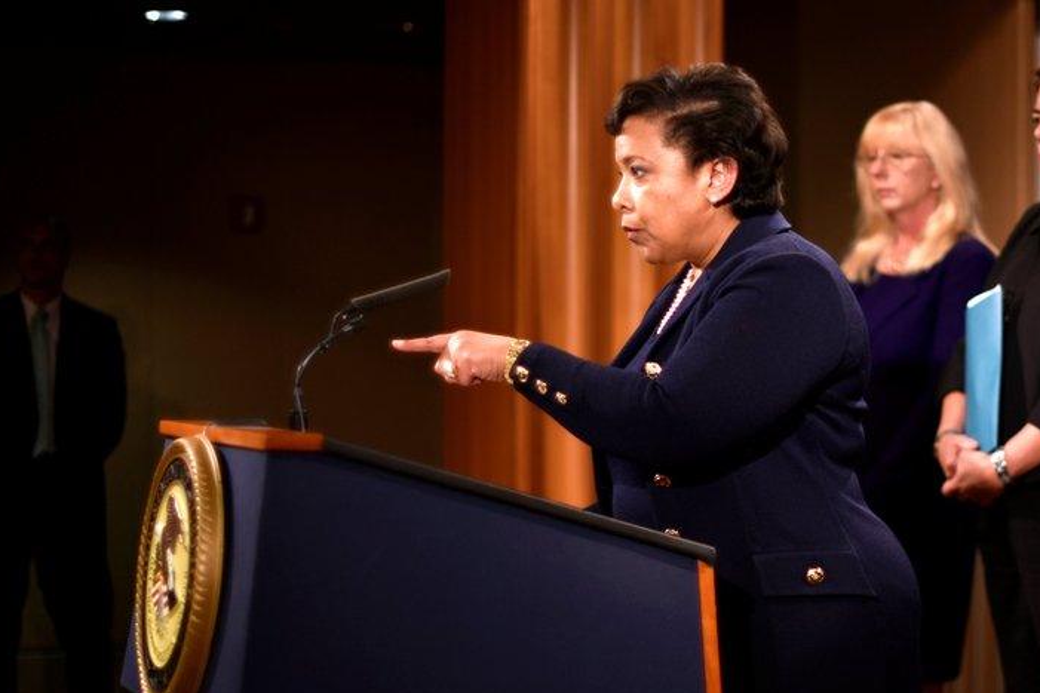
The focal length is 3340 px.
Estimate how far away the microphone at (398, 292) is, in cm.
452.0
